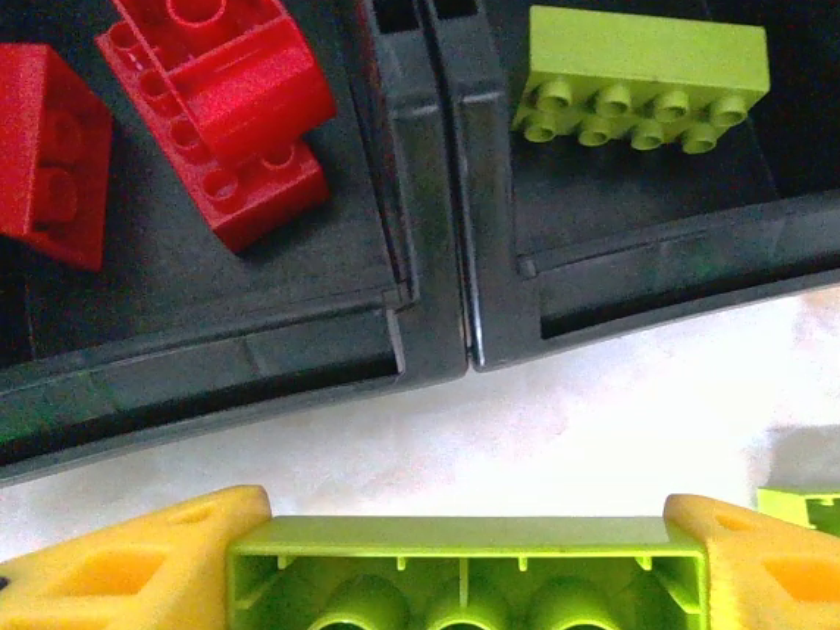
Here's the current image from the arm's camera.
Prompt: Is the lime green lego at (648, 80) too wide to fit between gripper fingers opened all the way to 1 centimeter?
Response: Yes

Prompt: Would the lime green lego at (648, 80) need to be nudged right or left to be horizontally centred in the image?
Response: Left

